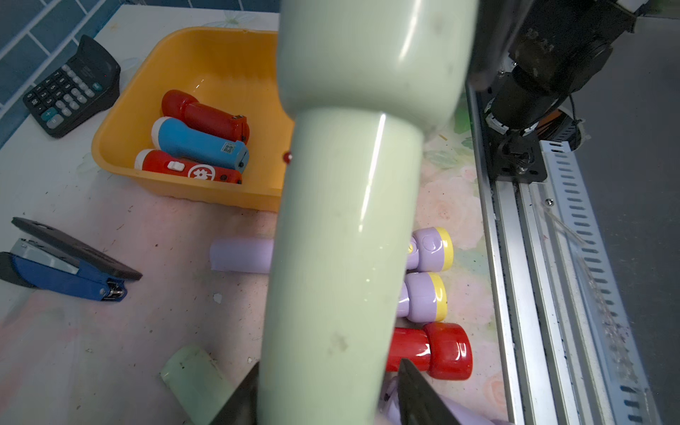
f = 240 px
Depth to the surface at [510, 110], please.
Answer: 29.1cm
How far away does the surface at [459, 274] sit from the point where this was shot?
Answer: 27.1cm
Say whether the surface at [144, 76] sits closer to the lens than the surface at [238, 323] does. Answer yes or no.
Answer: No
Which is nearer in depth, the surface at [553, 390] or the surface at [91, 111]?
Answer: The surface at [553, 390]
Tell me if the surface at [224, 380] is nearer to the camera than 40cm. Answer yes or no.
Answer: Yes
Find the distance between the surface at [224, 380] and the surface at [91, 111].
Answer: 42.6cm
